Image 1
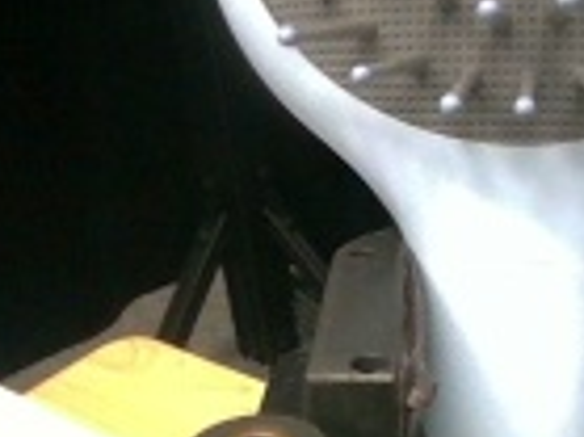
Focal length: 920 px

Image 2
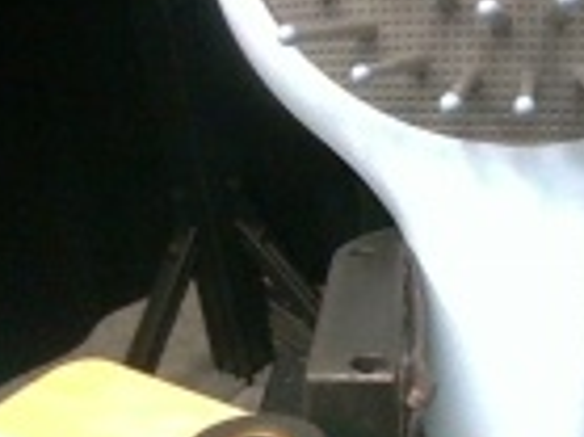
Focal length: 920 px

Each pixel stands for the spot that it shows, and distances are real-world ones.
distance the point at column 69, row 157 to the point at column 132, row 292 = 0.26 metres
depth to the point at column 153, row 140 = 1.49 metres
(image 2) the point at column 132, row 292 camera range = 1.53 metres
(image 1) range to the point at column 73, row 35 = 1.31 metres
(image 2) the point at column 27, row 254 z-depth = 1.35 metres
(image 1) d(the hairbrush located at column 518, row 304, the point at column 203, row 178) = 1.45 metres
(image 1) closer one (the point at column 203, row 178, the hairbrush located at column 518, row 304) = the hairbrush located at column 518, row 304
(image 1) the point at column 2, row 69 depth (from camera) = 1.24 metres
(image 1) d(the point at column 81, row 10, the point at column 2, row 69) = 0.14 metres
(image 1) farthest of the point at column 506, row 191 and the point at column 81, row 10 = the point at column 81, row 10
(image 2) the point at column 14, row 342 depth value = 1.36 metres
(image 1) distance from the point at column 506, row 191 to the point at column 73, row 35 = 1.28 metres
